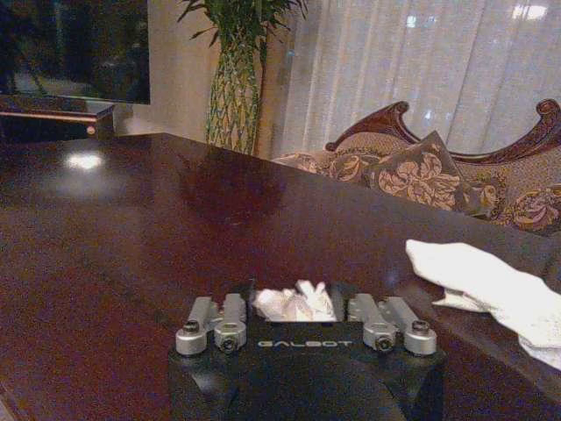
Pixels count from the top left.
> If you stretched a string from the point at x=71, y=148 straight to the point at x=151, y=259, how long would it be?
0.41 meters
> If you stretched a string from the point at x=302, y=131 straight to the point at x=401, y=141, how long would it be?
1.12 meters
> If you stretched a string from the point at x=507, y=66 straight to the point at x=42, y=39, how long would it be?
2.59 meters
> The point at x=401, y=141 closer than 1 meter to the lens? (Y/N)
N
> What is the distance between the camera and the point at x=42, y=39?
1.93 meters
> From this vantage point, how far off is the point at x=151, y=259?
0.27 meters
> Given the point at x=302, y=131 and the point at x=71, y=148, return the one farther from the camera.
the point at x=302, y=131
